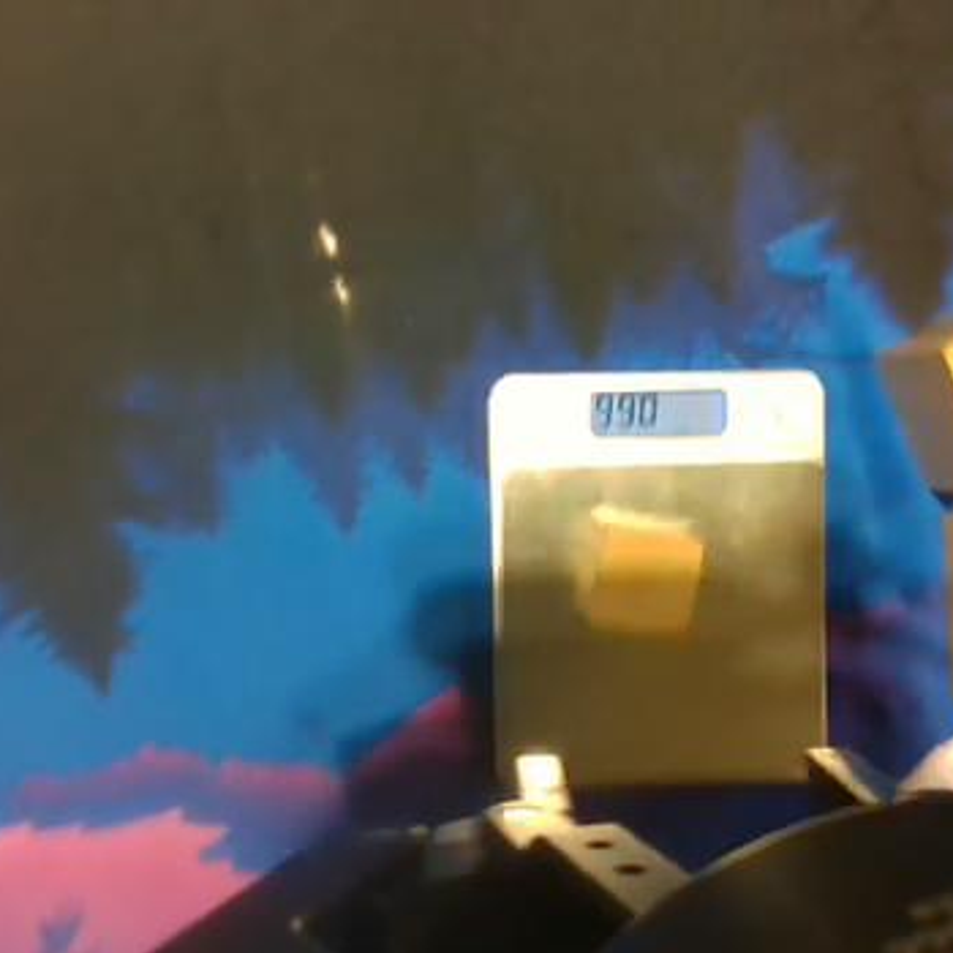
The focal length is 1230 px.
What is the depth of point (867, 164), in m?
0.393
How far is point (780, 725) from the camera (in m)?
0.390
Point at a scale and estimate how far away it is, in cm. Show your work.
Pixel: (657, 464)
Edge pixels: (655, 375), (661, 783)
Span in pixels = √((661 − 655)² + (783 − 375)²) = 408 px
Physical span ≈ 12.8 cm
Distance = focal length × physical span ÷ span in pixels = 1230 × 12.8 ÷ 408 = 38.6 cm
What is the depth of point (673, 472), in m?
0.382
